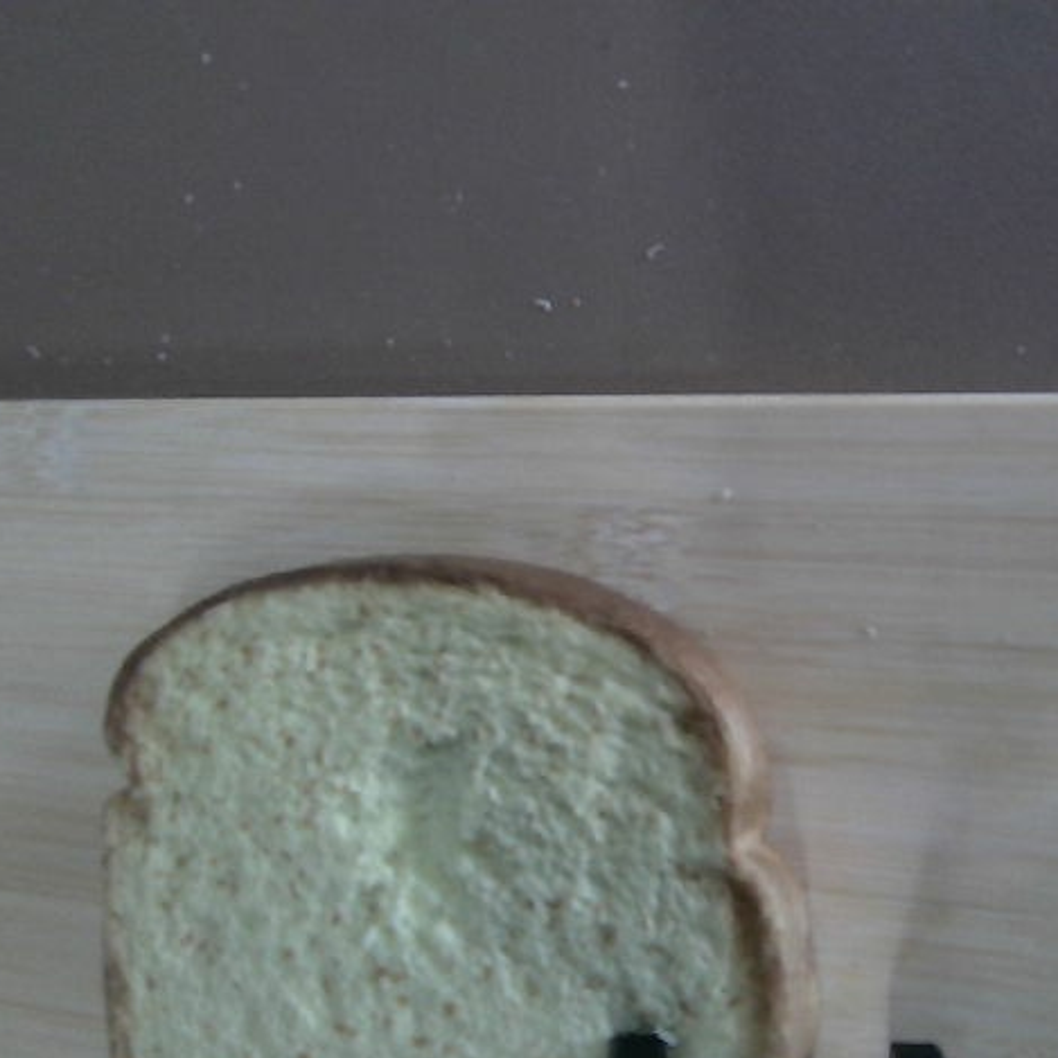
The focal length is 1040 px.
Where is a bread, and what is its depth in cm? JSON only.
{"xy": [431, 833], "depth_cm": 15.7}
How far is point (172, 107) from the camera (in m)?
0.20
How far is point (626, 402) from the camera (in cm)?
16.1
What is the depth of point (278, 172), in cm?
19.0
